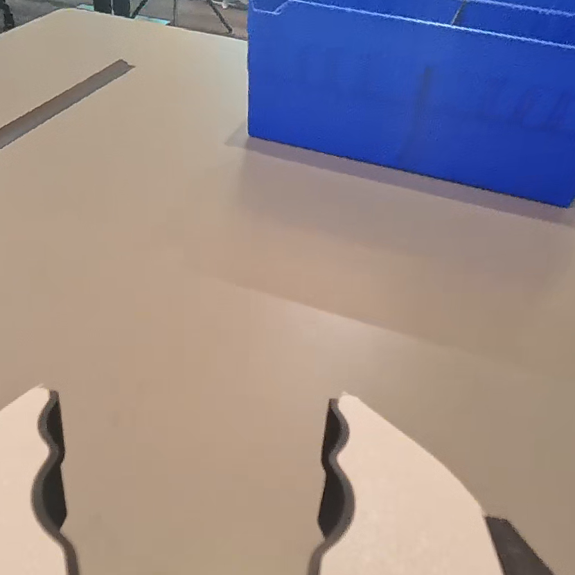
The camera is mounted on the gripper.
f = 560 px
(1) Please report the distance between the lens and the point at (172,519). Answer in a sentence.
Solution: Seen from the camera, the point at (172,519) lies at a depth of 218 millimeters.
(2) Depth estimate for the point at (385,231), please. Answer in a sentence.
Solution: The z-distance from the camera to the point at (385,231) is 438 millimeters.
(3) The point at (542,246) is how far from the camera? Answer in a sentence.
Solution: The distance between the camera and the point at (542,246) comes out to 448 millimeters.
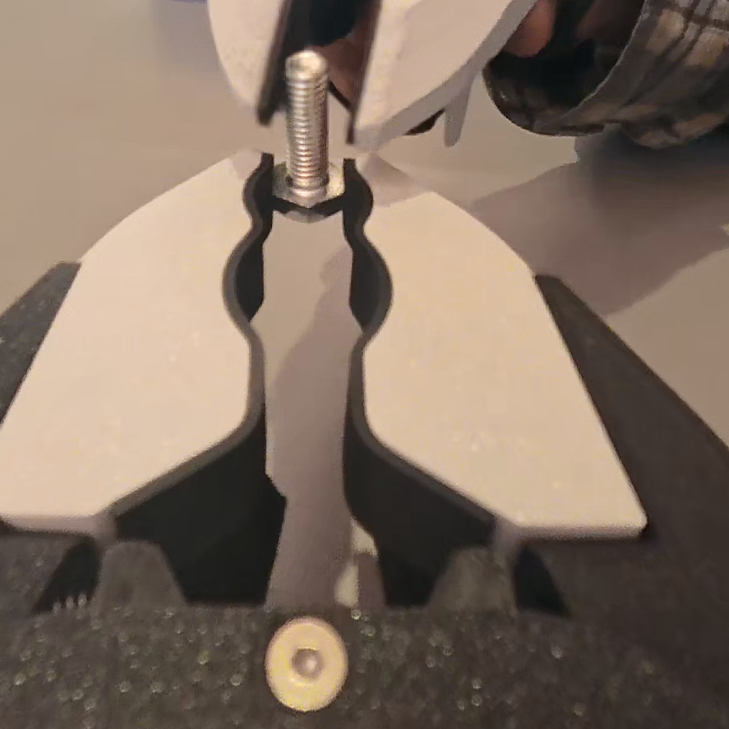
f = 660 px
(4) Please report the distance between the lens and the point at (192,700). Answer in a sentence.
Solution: Seen from the camera, the point at (192,700) lies at a depth of 54 millimeters.
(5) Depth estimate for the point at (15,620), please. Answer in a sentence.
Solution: The z-distance from the camera to the point at (15,620) is 60 millimeters.
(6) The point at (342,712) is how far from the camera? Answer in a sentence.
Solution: The distance between the camera and the point at (342,712) comes out to 54 millimeters.
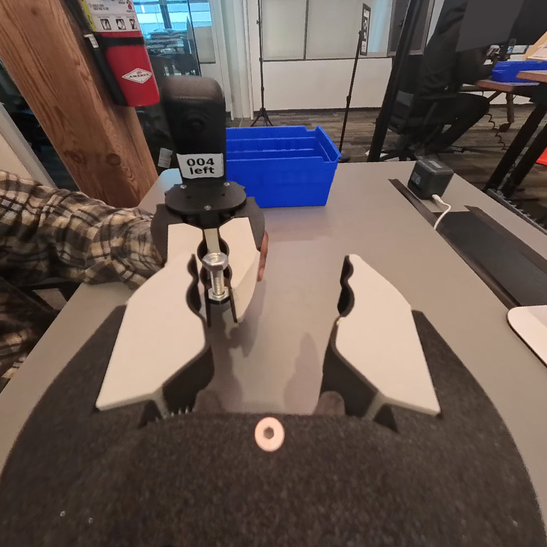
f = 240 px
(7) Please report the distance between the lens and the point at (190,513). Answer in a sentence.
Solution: Seen from the camera, the point at (190,513) lies at a depth of 39 millimeters.
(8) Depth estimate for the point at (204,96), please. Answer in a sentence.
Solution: The z-distance from the camera to the point at (204,96) is 162 millimeters.
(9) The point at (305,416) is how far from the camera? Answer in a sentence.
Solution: The distance between the camera and the point at (305,416) comes out to 52 millimeters.
